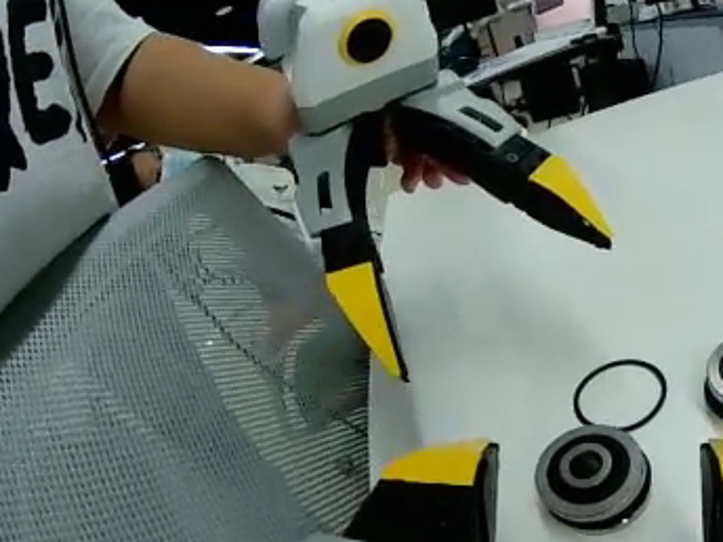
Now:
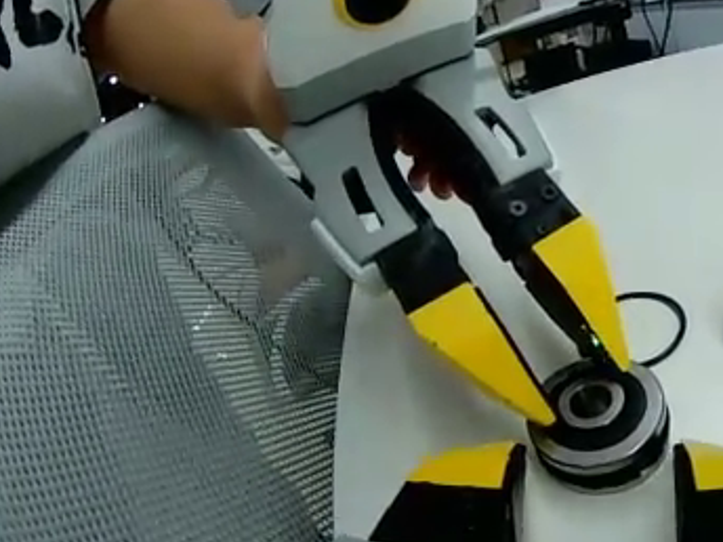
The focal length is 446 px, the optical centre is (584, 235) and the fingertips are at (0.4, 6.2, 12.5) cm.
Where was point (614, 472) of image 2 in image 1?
[609, 518]
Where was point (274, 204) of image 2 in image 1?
[277, 250]
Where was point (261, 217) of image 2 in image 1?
[265, 259]
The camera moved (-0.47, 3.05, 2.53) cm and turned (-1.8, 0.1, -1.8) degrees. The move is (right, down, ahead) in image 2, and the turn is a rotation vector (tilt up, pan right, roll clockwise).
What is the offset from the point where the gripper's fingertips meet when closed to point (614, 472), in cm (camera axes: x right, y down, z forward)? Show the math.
Same point in image 1: (609, 518)
Lens distortion: too large to triangulate
Estimated depth ≈ 11.0 cm
Right of the camera ≈ 0.8 cm
Down from the camera ≈ 6.5 cm
From the fingertips = (right, down, depth) - fingertips = (0.8, 6.5, 11.0) - (0.4, 6.2, 12.5) = (0.4, 0.3, -1.5) cm
If I closed now, would that point be between the fingertips? yes
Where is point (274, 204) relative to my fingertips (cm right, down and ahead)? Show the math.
Same point in image 1: (277, 250)
Lens distortion: too large to triangulate
Estimated depth ≈ 25.5 cm
Right of the camera ≈ -21.6 cm
Down from the camera ≈ -2.1 cm
From the fingertips = (right, down, depth) - fingertips = (-21.6, -2.1, 25.5) - (0.4, 6.2, 12.5) = (-22.0, -8.3, 13.0) cm
If I closed now, would that point be between the fingertips? no
